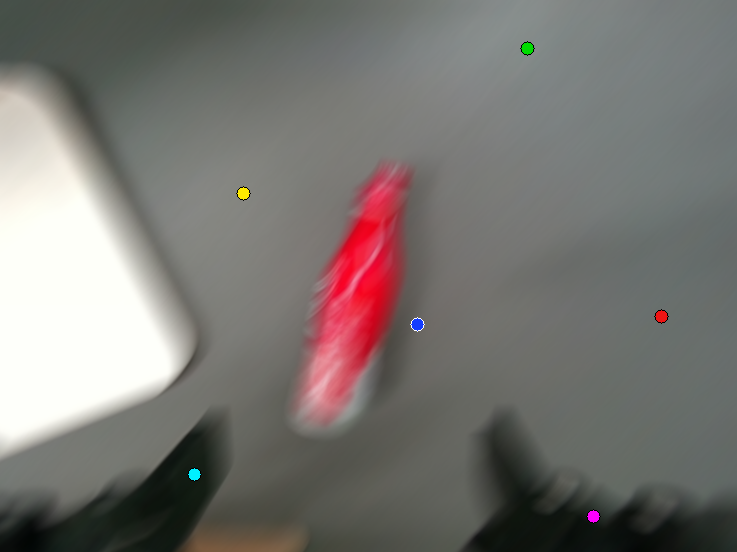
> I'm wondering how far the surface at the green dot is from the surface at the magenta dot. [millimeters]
309
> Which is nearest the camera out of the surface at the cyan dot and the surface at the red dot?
surface at the cyan dot
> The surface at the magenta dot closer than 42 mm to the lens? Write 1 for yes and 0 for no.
0
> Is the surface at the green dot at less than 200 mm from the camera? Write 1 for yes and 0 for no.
0
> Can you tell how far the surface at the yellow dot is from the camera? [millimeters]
342
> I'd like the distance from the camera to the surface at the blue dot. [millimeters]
354
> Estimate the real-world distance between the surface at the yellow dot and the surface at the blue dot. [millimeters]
170
